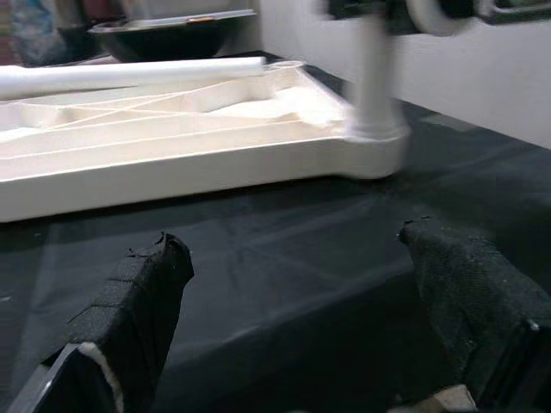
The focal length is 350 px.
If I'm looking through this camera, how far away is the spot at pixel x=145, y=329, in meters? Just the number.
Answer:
0.074
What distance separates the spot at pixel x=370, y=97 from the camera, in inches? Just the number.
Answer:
10.6
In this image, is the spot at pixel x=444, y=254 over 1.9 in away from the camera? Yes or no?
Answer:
yes
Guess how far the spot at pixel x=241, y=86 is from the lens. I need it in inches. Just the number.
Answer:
18.9
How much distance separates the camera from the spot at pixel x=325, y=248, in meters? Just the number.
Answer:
0.236
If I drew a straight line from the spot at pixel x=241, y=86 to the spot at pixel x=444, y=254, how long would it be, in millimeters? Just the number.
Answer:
441
